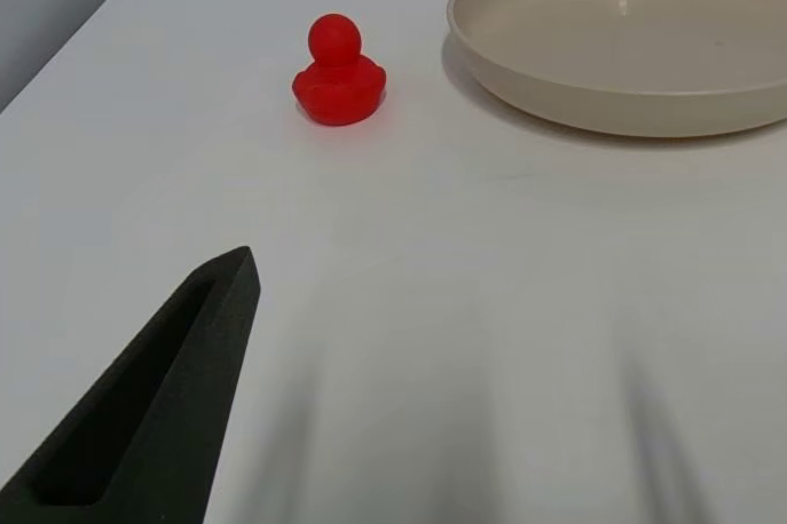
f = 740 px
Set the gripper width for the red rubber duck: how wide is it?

Looks like 0.039 metres.

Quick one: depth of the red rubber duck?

That's 0.352 metres.

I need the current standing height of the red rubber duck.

I'd say 0.041 metres.

